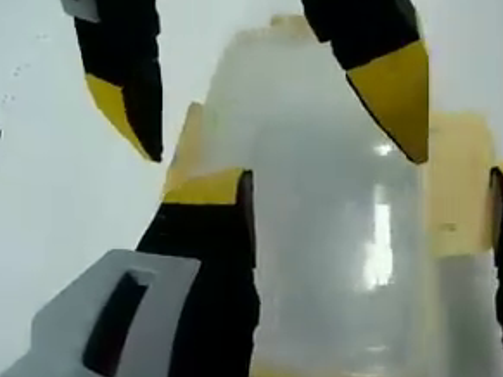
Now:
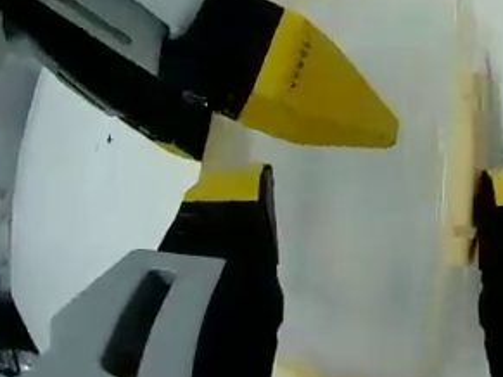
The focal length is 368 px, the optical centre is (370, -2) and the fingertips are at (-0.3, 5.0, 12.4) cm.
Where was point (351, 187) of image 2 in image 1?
[311, 199]
